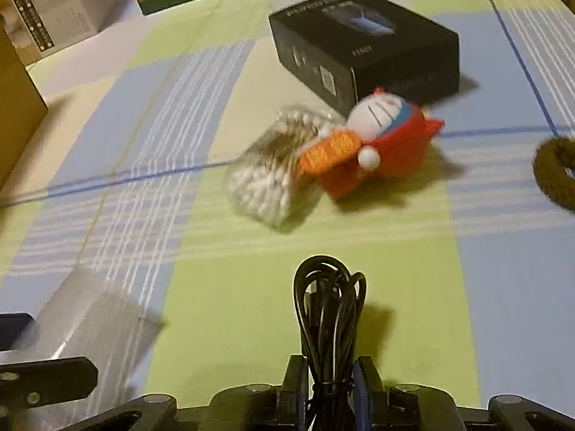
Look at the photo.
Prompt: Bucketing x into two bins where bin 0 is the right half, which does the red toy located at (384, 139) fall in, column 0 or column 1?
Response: column 0

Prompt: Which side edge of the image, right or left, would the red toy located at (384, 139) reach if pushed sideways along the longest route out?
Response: left

